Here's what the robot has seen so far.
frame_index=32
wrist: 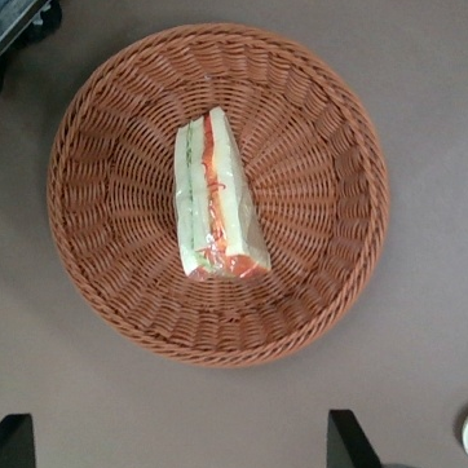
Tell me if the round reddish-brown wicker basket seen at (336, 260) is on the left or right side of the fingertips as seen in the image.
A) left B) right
B)
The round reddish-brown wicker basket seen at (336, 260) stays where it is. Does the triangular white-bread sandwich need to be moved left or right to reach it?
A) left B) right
B)
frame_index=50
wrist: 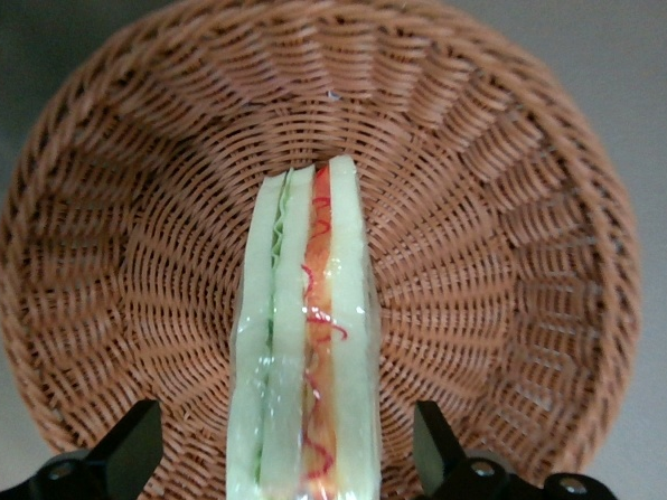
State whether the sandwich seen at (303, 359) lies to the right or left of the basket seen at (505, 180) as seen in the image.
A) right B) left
B)
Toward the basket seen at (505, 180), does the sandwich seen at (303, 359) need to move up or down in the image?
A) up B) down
A)
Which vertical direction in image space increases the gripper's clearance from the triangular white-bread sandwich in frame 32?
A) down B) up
A)
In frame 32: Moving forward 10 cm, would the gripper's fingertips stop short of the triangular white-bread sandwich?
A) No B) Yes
B)
